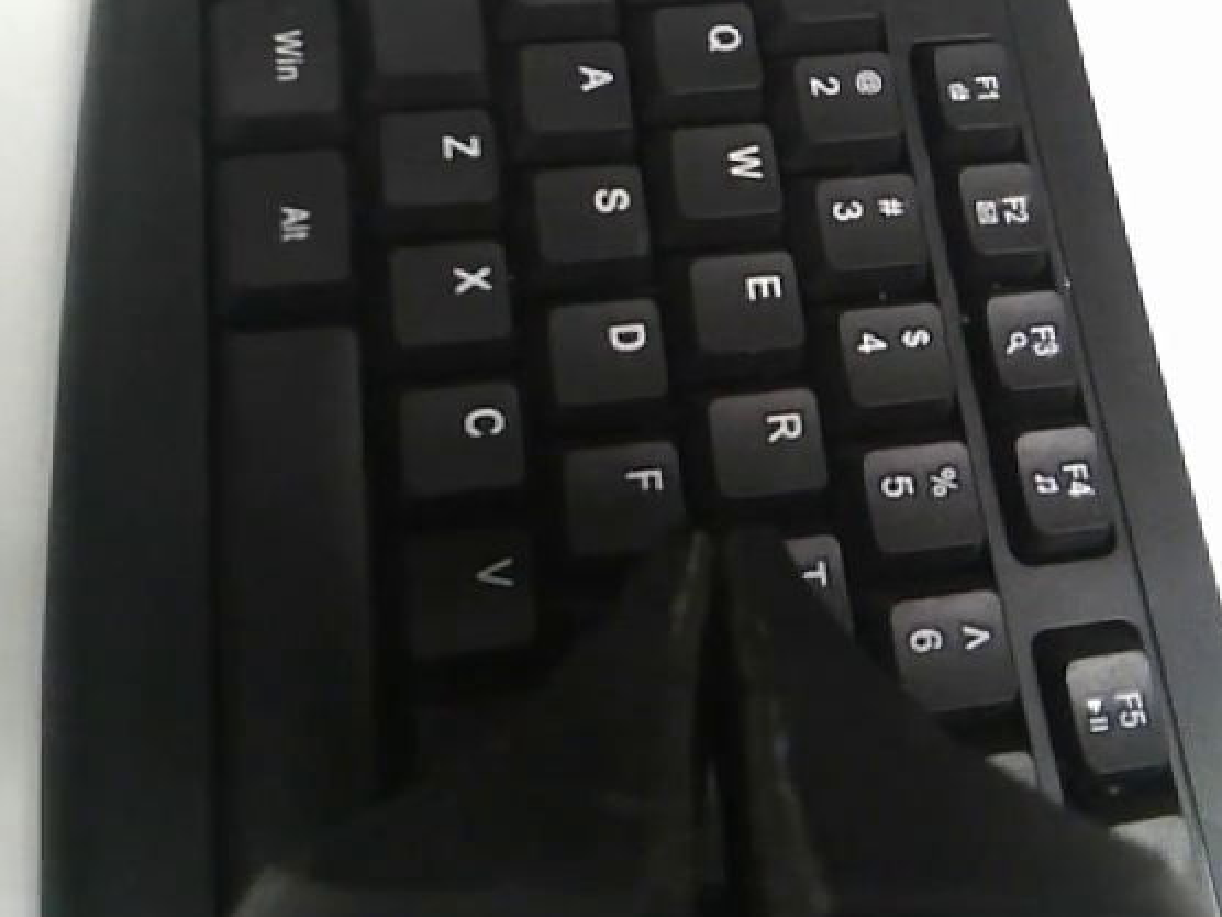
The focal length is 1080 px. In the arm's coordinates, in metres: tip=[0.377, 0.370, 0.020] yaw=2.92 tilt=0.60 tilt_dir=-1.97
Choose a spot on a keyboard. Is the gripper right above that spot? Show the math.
Keyboard: pixel (539, 225)
Spot straight below the gripper: (702, 659)
Offset right in the picture ≈ -0.021 m
Offset up in the picture ≈ 0.054 m
Picture right, in the arm's axes = (cos(yaw), sin(yaw)) = (cos(2.92), sin(2.92)) = (-0.976, 0.220)
Picture up, in the arm's axes = (-sin(yaw), cos(yaw)) = (-0.220, -0.976)
Move = offset right · picture right + offset up · picture up = -0.021 · (-0.976, 0.220) + 0.054 · (-0.220, -0.976) = (0.009, -0.057) m
Target = tip + move = (0.377, 0.370) + (0.009, -0.057) = (0.386, 0.313) m
Distance to move = √(0.009² + (-0.057)²) = 0.058 m
Lined up (within 0.02 m)? 0.058 ≥ 0.02, so no
